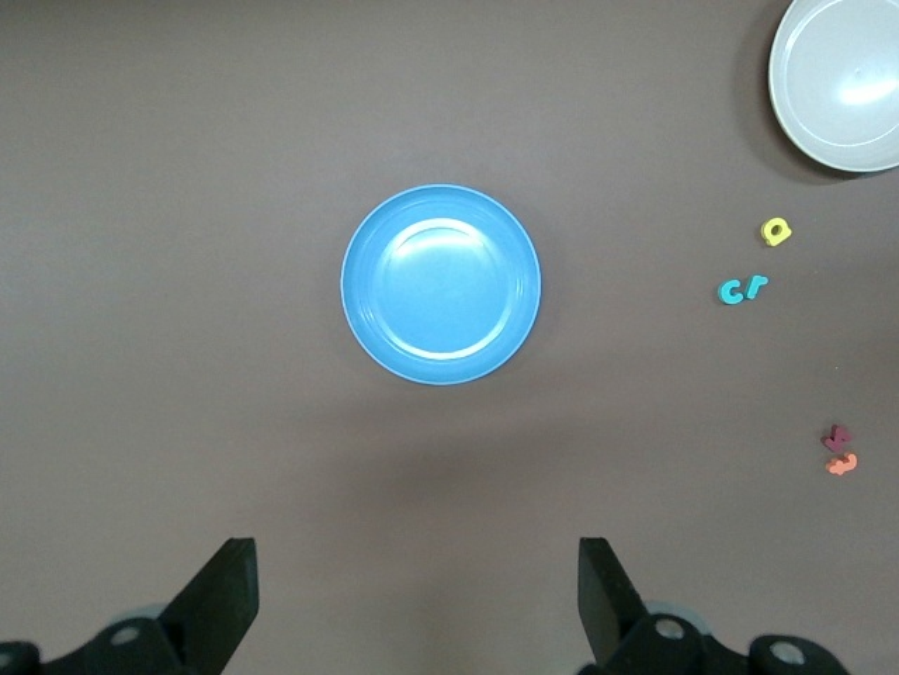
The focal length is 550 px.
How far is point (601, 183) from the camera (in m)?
0.549
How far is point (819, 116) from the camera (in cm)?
53.5
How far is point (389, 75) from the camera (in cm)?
53.2
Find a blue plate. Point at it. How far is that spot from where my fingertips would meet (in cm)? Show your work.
Where the fingertips would meet: pixel (419, 549), depth ~ 16.4 cm
Blue plate: pixel (441, 267), depth ~ 55.6 cm
Ahead = object depth - fingertip depth = 55.6 - 16.4 = 39.2 cm
Right of the fingertips ~ -0.2 cm
Down from the fingertips ~ -13.9 cm
Straight-line distance = sqrt(ahead**2 + right**2 + down**2) = sqrt(39.2**2 + (-0.2)**2 + (-13.9)**2) = 41.6 cm
